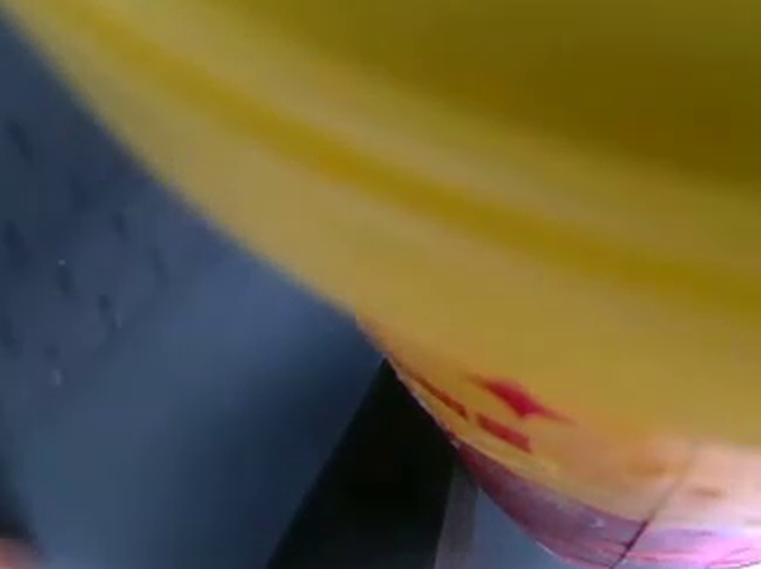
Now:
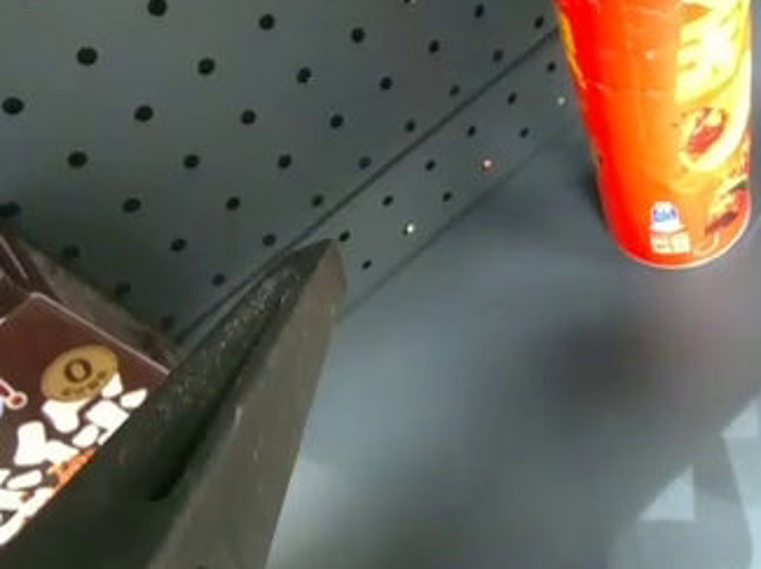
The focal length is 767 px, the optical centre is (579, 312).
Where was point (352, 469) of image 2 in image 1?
[121, 563]
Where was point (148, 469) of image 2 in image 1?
on the gripper
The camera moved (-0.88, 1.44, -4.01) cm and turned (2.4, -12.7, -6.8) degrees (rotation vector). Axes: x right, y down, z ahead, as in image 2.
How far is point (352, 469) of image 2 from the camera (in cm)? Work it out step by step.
Same point in image 1: (121, 563)
Lens distortion: small
Corrected for the turn = (121, 563) rotated by (-2.4, 12.7, 6.8) degrees = (298, 530)
Shift in y = 530 - 469 = 61 px
Pixels from centre = 530 - 312 = 218 px
Depth = (focal length * move down - pixels from centre * move ahead) / shift = (767 * 1.44 - 218 * (-4.01)) / 61 = (1104.48 - (-874.18)) / 61 = 1978.66 / 61 = 32.4 cm
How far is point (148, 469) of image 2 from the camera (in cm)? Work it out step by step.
Same point in image 1: it moves with the camera, so can't triangulate
Depth ≈ 8.2 cm
